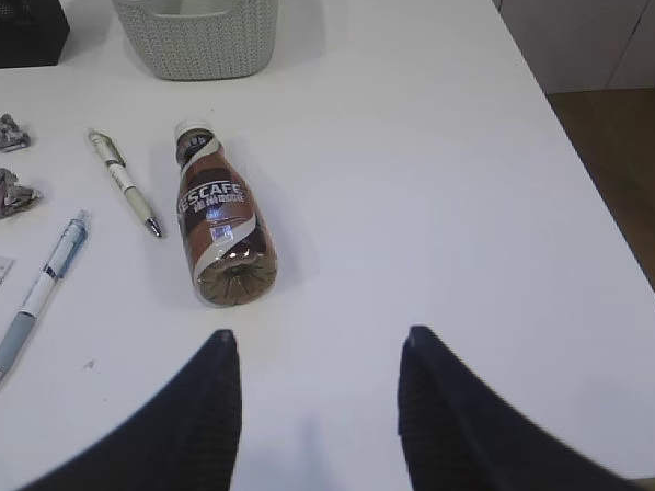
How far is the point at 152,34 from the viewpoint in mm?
479

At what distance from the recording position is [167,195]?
17.41 inches

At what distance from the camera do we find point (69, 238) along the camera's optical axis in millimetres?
404

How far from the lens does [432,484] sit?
9.7cm

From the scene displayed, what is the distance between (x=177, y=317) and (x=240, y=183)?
0.341ft

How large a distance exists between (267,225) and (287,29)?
10.97 inches

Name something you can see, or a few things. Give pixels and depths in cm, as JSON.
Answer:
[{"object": "coffee", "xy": [219, 215], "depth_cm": 35.6}]

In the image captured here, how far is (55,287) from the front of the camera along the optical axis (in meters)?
0.388

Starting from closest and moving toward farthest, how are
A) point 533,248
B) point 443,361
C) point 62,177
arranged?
point 443,361 → point 533,248 → point 62,177

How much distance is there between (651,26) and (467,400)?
5.514ft

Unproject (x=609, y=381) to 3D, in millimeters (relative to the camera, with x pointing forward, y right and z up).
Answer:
(349, 179, -87)

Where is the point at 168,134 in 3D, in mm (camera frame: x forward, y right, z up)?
(487, -145, 102)

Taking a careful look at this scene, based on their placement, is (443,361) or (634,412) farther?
(634,412)

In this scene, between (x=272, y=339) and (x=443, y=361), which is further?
(x=272, y=339)

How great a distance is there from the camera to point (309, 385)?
0.347 m

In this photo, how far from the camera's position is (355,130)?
0.490m

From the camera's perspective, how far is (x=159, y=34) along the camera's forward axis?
0.479 meters

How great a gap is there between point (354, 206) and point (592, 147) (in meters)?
1.266
